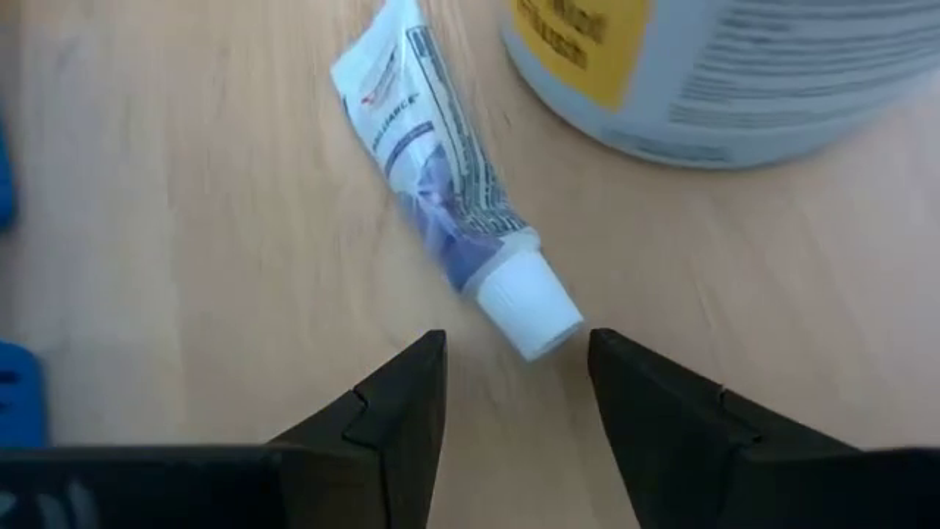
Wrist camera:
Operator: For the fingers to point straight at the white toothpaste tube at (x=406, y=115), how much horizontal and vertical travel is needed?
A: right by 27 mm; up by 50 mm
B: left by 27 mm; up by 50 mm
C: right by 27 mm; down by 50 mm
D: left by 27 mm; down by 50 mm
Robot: B: left by 27 mm; up by 50 mm
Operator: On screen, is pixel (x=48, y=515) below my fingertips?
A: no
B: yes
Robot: B: yes
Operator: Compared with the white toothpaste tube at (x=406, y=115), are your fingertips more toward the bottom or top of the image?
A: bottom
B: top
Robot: A: bottom
